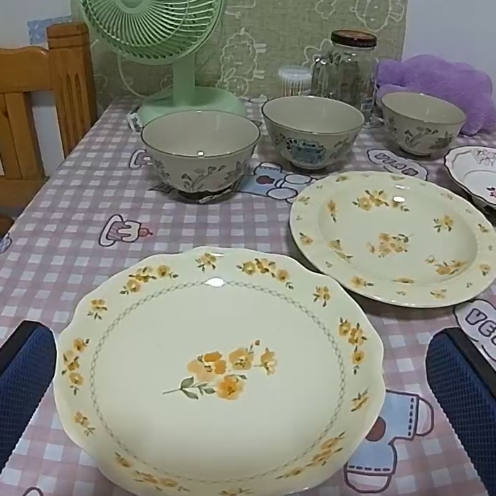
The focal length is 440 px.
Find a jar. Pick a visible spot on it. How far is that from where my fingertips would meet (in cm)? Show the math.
Where the fingertips would meet: at (238, 313), depth ≈ 13.1 cm
Jar: at (347, 69), depth ≈ 63.9 cm
Forward = object depth - fingertip depth = 63.9 - 13.1 = 50.8 cm
Right of the fingertips ≈ 16.4 cm
Down from the fingertips ≈ -22.9 cm
Straight-line distance = √(forward² + right² + down²) = √(50.8² + 16.4² + (-22.9)²) = 58.1 cm
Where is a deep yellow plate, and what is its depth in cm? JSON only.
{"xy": [394, 238], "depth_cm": 42.1}
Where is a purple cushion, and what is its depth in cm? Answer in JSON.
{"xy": [441, 80], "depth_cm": 65.3}
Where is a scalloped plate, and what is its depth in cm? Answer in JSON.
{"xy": [218, 372], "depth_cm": 28.7}
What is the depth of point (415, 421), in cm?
25.5
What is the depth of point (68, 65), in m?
0.716
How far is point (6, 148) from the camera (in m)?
0.825
